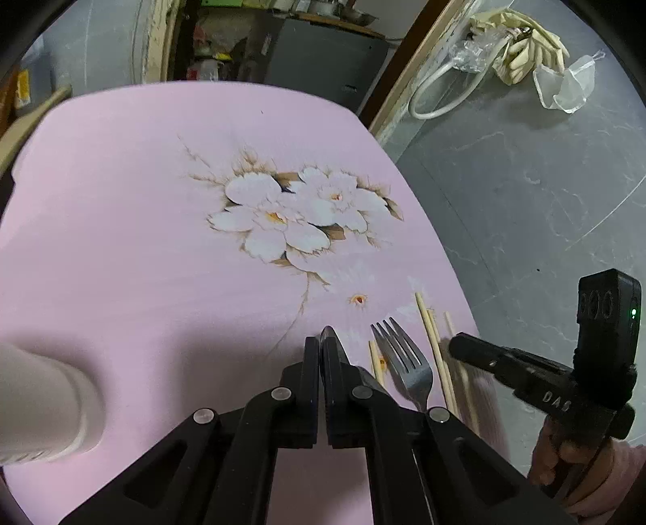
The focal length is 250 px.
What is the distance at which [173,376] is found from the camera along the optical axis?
0.116 meters

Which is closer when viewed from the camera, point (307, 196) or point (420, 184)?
point (307, 196)

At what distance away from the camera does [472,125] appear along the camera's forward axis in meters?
0.521

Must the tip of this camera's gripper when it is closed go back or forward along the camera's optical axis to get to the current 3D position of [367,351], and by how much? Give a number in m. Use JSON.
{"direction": "forward", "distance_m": 0.032}

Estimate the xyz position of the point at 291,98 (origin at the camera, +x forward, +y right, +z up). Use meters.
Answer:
(0.285, -0.040, 0.262)

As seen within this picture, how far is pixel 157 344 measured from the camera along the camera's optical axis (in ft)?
0.396

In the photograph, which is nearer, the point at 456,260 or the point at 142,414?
the point at 142,414

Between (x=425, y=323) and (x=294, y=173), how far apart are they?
185 mm

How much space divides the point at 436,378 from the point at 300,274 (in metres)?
0.134

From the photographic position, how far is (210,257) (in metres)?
0.159

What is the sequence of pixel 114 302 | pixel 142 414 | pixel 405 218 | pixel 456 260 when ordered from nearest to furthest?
1. pixel 142 414
2. pixel 114 302
3. pixel 405 218
4. pixel 456 260

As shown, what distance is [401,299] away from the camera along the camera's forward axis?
0.634 ft

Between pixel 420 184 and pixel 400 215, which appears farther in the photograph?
pixel 420 184

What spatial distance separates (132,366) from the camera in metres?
0.109

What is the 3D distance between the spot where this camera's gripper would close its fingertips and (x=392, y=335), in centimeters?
6.8

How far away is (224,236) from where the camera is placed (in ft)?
0.561

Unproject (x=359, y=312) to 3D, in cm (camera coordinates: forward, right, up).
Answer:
(17.4, 2.9, -2.2)

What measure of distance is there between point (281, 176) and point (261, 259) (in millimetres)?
98

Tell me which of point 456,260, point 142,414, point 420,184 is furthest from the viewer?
point 420,184

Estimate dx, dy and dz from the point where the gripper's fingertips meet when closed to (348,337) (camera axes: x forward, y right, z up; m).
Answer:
(0.032, 0.020, -0.003)

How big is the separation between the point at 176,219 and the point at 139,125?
0.495 feet

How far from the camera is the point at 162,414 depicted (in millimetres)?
104

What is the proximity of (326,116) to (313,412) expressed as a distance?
361mm

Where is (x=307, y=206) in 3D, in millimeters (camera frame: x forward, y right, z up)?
(213, -10, 66)

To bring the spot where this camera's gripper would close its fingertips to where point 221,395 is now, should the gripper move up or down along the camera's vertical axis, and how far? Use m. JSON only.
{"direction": "down", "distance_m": 0.029}

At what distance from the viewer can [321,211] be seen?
0.707 feet

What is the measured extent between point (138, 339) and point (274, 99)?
0.326 metres
